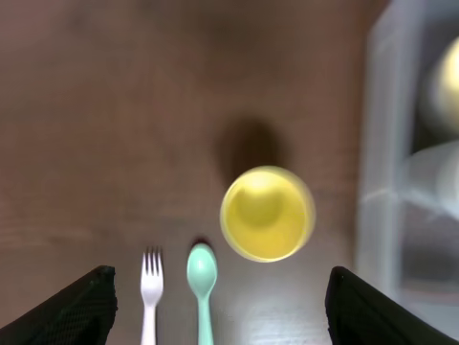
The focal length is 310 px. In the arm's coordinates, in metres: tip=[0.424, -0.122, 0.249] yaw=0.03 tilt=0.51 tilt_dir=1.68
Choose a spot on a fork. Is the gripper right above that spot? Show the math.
Fork: at (151, 282)
Where the gripper would land: (223, 220)
Offset right in the picture ≈ -0.082 m
Offset up in the picture ≈ -0.077 m
Picture right, in the arm's axes = (cos(yaw), sin(yaw)) = (cos(0.03), sin(0.03)) = (1.000, 0.030)
Picture up, in the arm's axes = (-sin(yaw), cos(yaw)) = (-0.030, 1.000)
Move = offset right × picture right + offset up × picture up = -0.082 × (1.000, 0.030) + (-0.077) × (-0.030, 1.000) = (-0.080, -0.079) m
New position = tip + move = (0.424, -0.122) + (-0.080, -0.079) = (0.344, -0.201) m
Distance to move = √((-0.080)² + (-0.079)²) = 0.112 m
Lined up (within 0.02 m)? 0.112 ≥ 0.02, so no
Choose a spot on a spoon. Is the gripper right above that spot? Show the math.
Spoon: at (202, 272)
Where the gripper would land: (223, 220)
Offset right in the picture ≈ -0.024 m
Offset up in the picture ≈ -0.062 m
Picture right, in the arm's axes = (cos(yaw), sin(yaw)) = (cos(0.03), sin(0.03)) = (1.000, 0.030)
Picture up, in the arm's axes = (-sin(yaw), cos(yaw)) = (-0.030, 1.000)
Move = offset right × picture right + offset up × picture up = -0.024 × (1.000, 0.030) + (-0.062) × (-0.030, 1.000) = (-0.022, -0.063) m
New position = tip + move = (0.424, -0.122) + (-0.022, -0.063) = (0.402, -0.185) m
Distance to move = √((-0.022)² + (-0.063)²) = 0.067 m
Lined up (within 0.02 m)? 0.067 ≥ 0.02, so no
